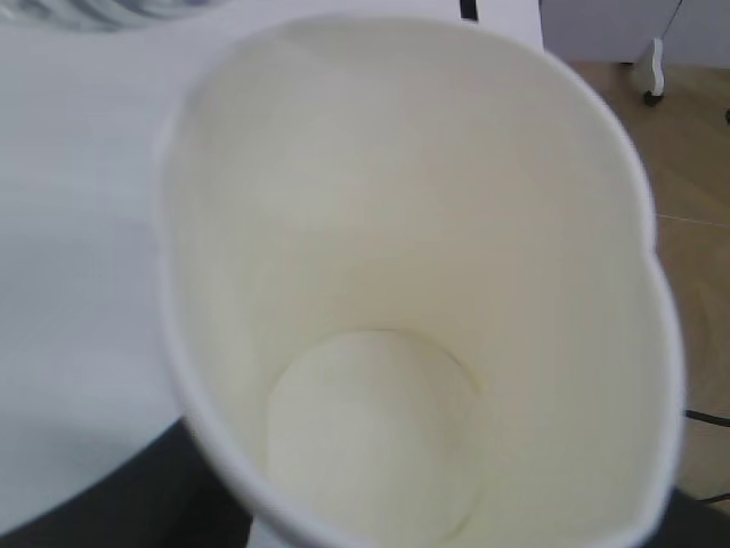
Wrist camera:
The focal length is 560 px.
I want the one farther from the camera, the wooden floor at (695, 182) or the point at (723, 425). the wooden floor at (695, 182)
Measured from the camera, is the point at (33, 405) farther than the point at (724, 469)? no
What's the depth to the point at (585, 55)? A rough figure will do. 194 cm
Tell me the distance from the camera to the point at (698, 99). A rough figure will do. 185 cm
Tell me how far it is between the point at (724, 469) and the wooden floor at (695, 182). A rough figure will do. 83 cm
What's the depth of the point at (237, 38) in this frame? A rough figure will do. 44 cm
The point at (200, 56) is how far from the camera? A rough figure will do. 42 cm
